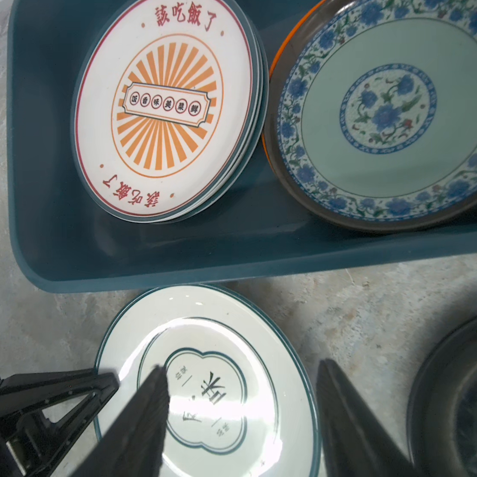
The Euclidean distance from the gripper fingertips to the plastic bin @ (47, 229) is 0.216 meters.
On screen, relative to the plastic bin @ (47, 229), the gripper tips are lower.
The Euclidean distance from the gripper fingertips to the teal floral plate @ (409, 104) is 0.181 meters.
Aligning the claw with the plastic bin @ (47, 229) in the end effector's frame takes 0.159 meters left and 0.024 meters down.
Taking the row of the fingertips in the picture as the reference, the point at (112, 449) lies below it.
